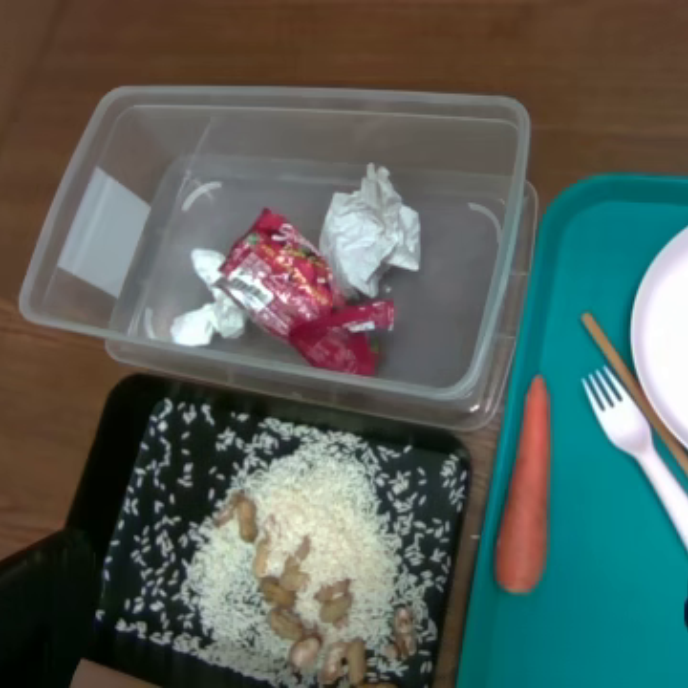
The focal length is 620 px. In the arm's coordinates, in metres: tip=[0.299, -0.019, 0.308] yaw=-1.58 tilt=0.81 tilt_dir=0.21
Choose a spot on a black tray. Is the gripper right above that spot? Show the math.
Black tray: pixel (119, 650)
Going straight down, the gripper lands at: (504, 560)
Error right in the picture ≈ -0.266 m
Error up in the picture ≈ -0.062 m
Picture right, in the arm's axes = (cos(yaw), sin(yaw)) = (cos(-1.58), sin(-1.58)) = (-0.009, -1.000)
Picture up, in the arm's axes = (-sin(yaw), cos(yaw)) = (1.000, -0.009)
Move = error right × picture right + error up × picture up = -0.266 × (-0.009, -1.000) + (-0.062) × (1.000, -0.009) = (-0.060, 0.267) m
New position = tip + move = (0.299, -0.019) + (-0.060, 0.267) = (0.239, 0.248) m
Distance to move = √((-0.060)² + 0.267²) = 0.274 m
Lined up (within 0.02 m)? 0.274 ≥ 0.02, so no
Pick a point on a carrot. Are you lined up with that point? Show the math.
Carrot: pixel (528, 505)
Going straight down, the gripper lands at: (504, 560)
Error right in the picture ≈ 0.016 m
Error up in the picture ≈ 0.031 m
Picture right, in the arm's axes = (cos(yaw), sin(yaw)) = (cos(-1.58), sin(-1.58)) = (-0.009, -1.000)
Picture up, in the arm's axes = (-sin(yaw), cos(yaw)) = (1.000, -0.009)
Move = error right × picture right + error up × picture up = 0.016 × (-0.009, -1.000) + 0.031 × (1.000, -0.009) = (0.031, -0.016) m
New position = tip + move = (0.299, -0.019) + (0.031, -0.016) = (0.330, -0.035) m
Distance to move = √(0.031² + (-0.016)²) = 0.035 m
Lined up (within 0.02 m)? 0.035 ≥ 0.02, so no
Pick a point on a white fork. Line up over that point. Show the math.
White fork: pixel (620, 419)
Going straight down, the gripper lands at: (504, 560)
Error right in the picture ≈ 0.074 m
Error up in the picture ≈ 0.083 m
Picture right, in the arm's axes = (cos(yaw), sin(yaw)) = (cos(-1.58), sin(-1.58)) = (-0.009, -1.000)
Picture up, in the arm's axes = (-sin(yaw), cos(yaw)) = (1.000, -0.009)
Move = error right × picture right + error up × picture up = 0.074 × (-0.009, -1.000) + 0.083 × (1.000, -0.009) = (0.082, -0.075) m
New position = tip + move = (0.299, -0.019) + (0.082, -0.075) = (0.381, -0.094) m
Distance to move = √(0.082² + (-0.075)²) = 0.111 m
Lined up before the move (within 0.02 m)? 0.111 ≥ 0.02, so no
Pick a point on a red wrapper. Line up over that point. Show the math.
Red wrapper: pixel (276, 279)
Going straight down, the gripper lands at: (504, 560)
Error right in the picture ≈ -0.145 m
Error up in the picture ≈ 0.181 m
Picture right, in the arm's axes = (cos(yaw), sin(yaw)) = (cos(-1.58), sin(-1.58)) = (-0.009, -1.000)
Picture up, in the arm's axes = (-sin(yaw), cos(yaw)) = (1.000, -0.009)
Move = error right × picture right + error up × picture up = -0.145 × (-0.009, -1.000) + 0.181 × (1.000, -0.009) = (0.182, 0.143) m
New position = tip + move = (0.299, -0.019) + (0.182, 0.143) = (0.481, 0.124) m
Distance to move = √(0.182² + 0.143²) = 0.231 m
Lined up before the move (within 0.02 m)? 0.231 ≥ 0.02, so no
